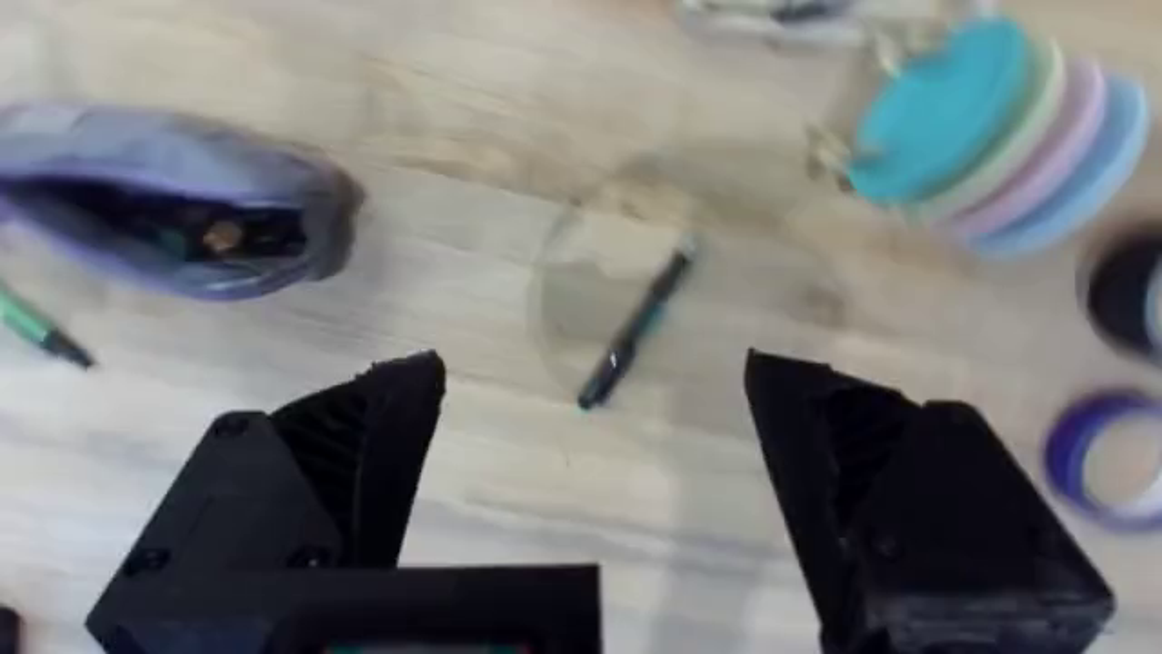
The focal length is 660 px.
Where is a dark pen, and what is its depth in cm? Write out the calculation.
Position in the image: (636, 327)
Endpoints: (585, 409), (696, 236)
Apparent size = √((696 - 585)² + (409 - 236)²) = 206 px
Physical size ≈ 14.2 cm
Distance = focal length · physical size / apparent size = 660 · 14.2 / 206 = 45.5 cm
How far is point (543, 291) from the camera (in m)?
0.460
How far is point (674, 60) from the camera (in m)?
0.438
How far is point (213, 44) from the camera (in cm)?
43.6
